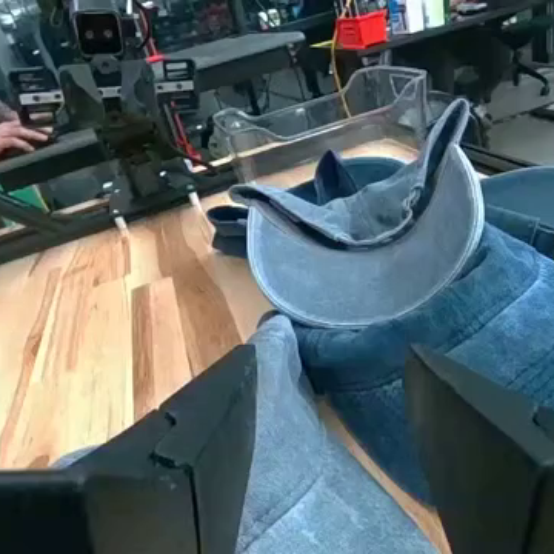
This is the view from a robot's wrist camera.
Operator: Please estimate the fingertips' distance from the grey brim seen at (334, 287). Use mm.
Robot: 225 millimetres
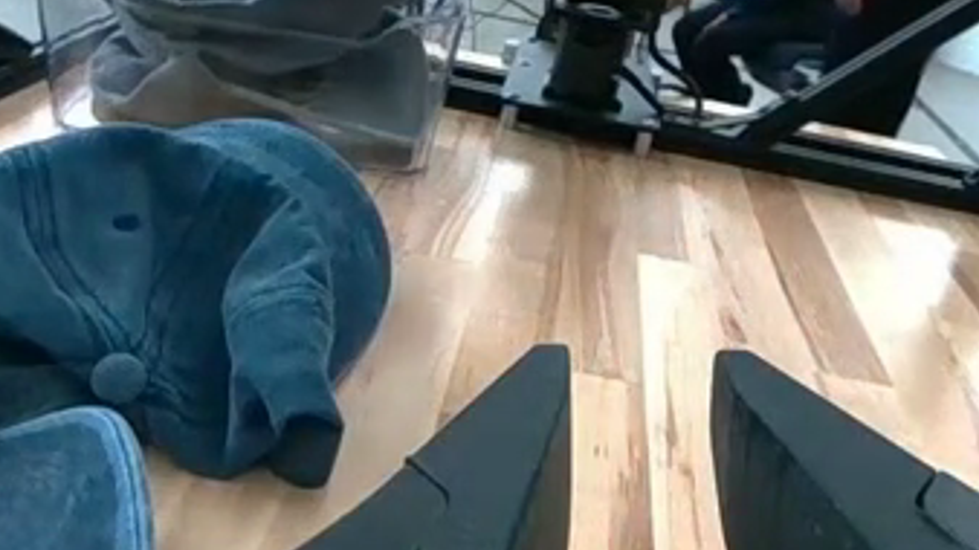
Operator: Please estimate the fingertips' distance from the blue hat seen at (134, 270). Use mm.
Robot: 296 millimetres
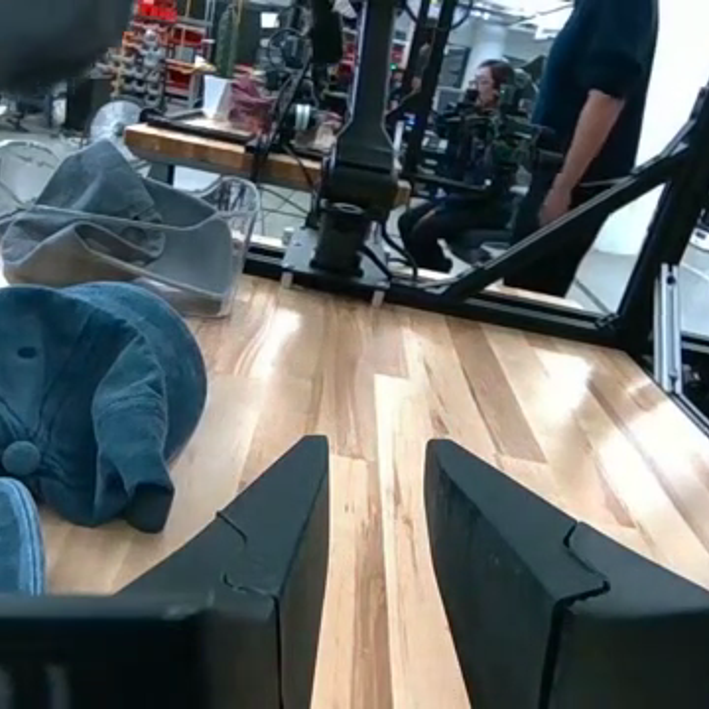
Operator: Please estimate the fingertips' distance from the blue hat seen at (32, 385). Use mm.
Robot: 296 millimetres
